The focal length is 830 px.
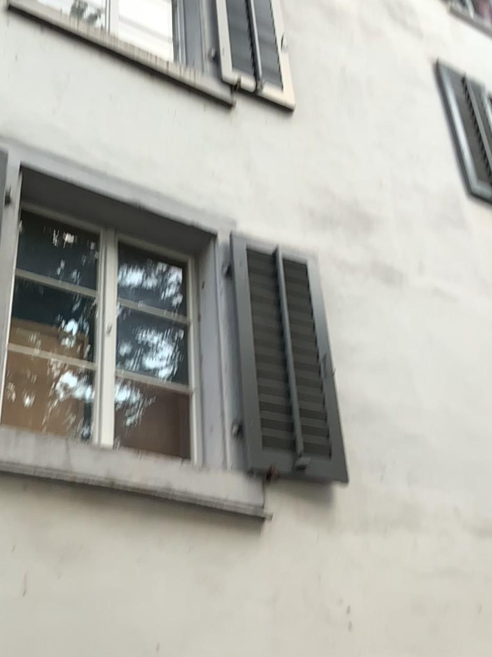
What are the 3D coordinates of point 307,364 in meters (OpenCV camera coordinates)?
(0.31, 0.18, 4.25)

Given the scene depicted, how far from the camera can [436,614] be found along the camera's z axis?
399cm

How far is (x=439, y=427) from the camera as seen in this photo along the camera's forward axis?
4.74 meters

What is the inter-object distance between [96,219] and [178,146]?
0.76m

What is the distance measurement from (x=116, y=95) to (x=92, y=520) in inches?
96.8

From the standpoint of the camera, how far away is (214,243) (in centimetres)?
444

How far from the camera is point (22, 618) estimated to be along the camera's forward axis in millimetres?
2912

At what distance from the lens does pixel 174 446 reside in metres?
4.04

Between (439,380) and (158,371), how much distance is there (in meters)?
1.78

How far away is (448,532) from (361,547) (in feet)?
2.04

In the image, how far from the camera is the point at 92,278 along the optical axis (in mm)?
4544

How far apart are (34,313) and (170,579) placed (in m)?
1.64

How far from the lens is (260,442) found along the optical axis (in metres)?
3.89

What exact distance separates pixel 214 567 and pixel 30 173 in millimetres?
2048

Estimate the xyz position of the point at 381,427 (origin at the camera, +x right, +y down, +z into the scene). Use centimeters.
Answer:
(72, 53, 447)

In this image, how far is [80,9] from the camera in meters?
4.79

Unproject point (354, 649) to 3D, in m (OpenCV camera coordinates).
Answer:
(0.47, 1.40, 3.62)

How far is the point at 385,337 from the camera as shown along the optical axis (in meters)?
4.86
